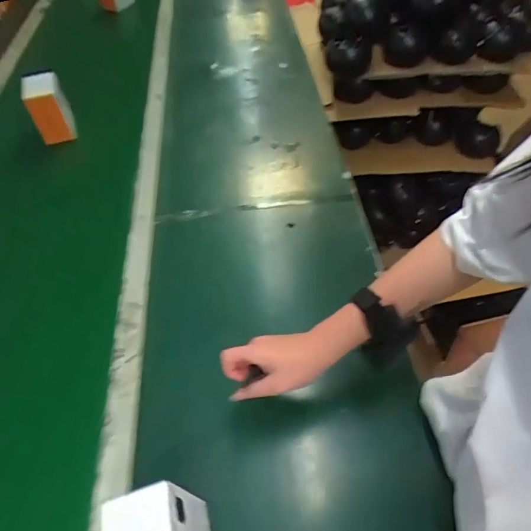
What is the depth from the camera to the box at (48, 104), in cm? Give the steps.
Opposite edges: (33, 73), (64, 142)
True size across the line of sight ≈ 16.6 cm
Apparent size = √((64 − 33)² + (142 − 73)²) = 76 px
Focal length ≈ 400 px
Depth = focal length × true size / apparent size = 400 × 16.6 / 76 = 87.4 cm
